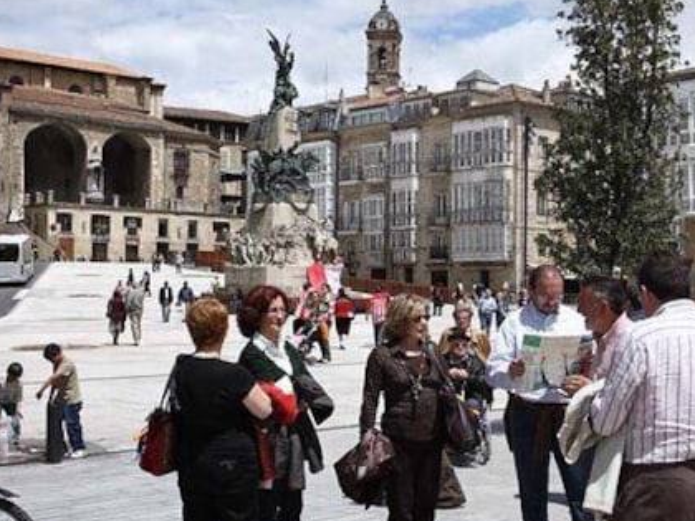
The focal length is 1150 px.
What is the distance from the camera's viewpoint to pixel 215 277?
67735mm

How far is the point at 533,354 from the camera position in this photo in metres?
6.31

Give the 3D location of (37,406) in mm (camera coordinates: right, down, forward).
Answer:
(-4484, 2109, 16831)

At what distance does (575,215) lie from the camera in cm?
1448

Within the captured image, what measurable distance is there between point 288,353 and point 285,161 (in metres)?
45.4

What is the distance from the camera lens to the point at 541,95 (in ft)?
247

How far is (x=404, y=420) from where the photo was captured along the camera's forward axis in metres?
6.34

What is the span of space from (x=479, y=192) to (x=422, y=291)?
1590 cm

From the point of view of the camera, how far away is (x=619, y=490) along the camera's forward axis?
430cm

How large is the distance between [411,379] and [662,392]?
236 centimetres

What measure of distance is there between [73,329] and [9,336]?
419 centimetres

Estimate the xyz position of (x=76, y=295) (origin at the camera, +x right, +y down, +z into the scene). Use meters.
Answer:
(-13.26, 1.71, 57.07)

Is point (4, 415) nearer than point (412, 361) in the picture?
No

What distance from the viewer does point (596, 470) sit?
4.39 meters

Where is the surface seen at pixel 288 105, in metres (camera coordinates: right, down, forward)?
(-2.70, -7.19, 53.42)

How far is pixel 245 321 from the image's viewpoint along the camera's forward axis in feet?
20.4

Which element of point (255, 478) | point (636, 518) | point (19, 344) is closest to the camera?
point (636, 518)

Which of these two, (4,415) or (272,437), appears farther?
(4,415)

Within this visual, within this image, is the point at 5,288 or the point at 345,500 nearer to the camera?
the point at 345,500

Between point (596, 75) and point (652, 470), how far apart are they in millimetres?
10777

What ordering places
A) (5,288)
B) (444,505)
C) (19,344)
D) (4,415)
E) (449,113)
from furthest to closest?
1. (449,113)
2. (5,288)
3. (19,344)
4. (4,415)
5. (444,505)

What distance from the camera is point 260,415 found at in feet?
17.5

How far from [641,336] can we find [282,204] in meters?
46.5
